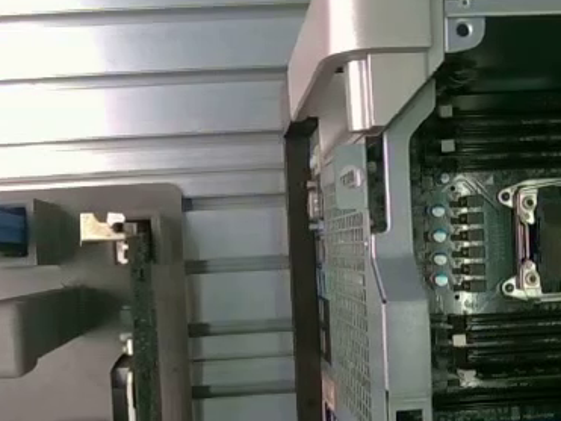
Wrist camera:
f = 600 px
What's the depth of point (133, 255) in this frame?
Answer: 29.5 cm
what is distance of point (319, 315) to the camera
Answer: 35.9 cm
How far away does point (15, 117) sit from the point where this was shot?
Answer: 37.3 cm
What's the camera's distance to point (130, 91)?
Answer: 37.9 cm
